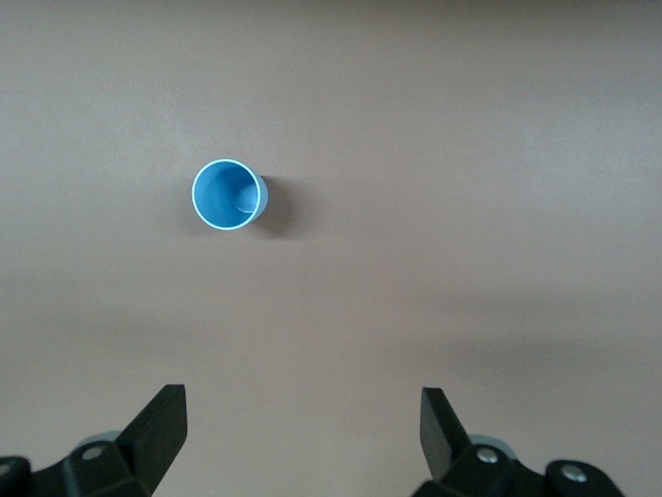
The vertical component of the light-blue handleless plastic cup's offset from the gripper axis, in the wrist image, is nine centimetres up.
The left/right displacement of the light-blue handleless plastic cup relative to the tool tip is thirteen centimetres left.
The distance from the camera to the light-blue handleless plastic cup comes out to fifty-five centimetres.
